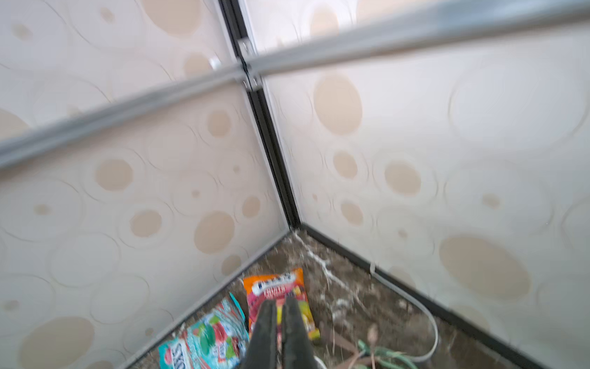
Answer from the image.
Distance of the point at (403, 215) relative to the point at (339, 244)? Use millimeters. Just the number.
214

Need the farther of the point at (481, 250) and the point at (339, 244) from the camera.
point at (339, 244)

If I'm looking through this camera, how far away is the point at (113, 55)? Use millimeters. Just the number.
372

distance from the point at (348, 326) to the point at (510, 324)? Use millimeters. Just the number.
234

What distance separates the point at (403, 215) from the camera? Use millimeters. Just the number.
430

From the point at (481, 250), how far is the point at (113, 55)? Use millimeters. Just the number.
639

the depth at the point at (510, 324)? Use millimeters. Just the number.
374

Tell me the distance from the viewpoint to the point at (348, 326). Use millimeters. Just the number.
431

